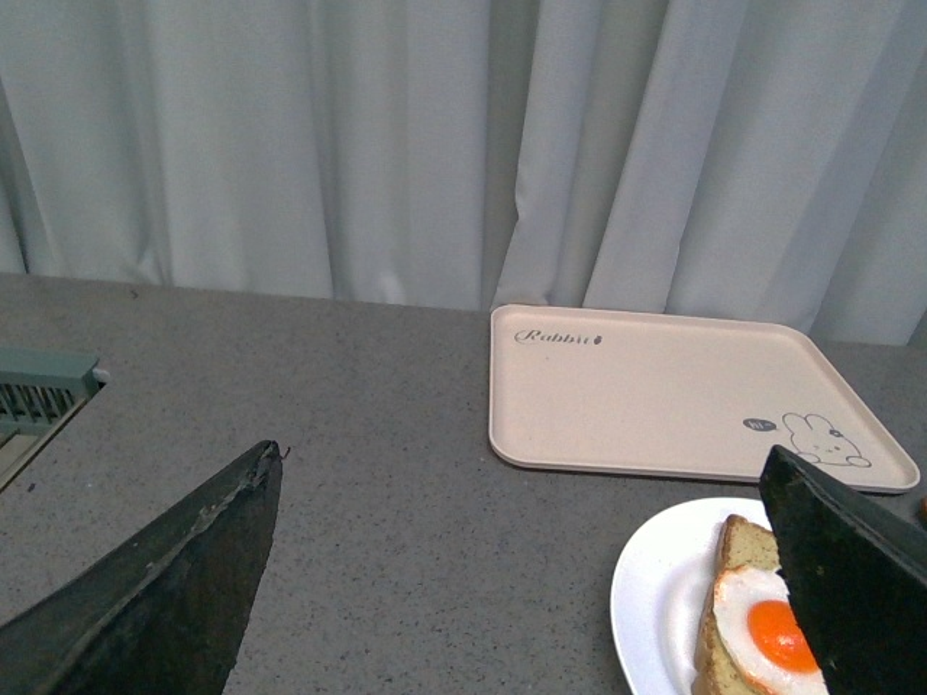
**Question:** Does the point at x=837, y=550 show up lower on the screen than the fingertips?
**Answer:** Yes.

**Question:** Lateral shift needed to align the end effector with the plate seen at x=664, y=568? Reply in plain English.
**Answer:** Close to 12.7cm right.

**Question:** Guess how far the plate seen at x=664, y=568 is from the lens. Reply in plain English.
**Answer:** Close to 38.8cm.

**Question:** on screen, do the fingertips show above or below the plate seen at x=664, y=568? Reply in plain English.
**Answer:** In the frame, the fingertips are above the plate seen at x=664, y=568.

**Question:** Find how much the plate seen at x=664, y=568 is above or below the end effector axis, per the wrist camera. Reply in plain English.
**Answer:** 24.8cm down in the wrist view.

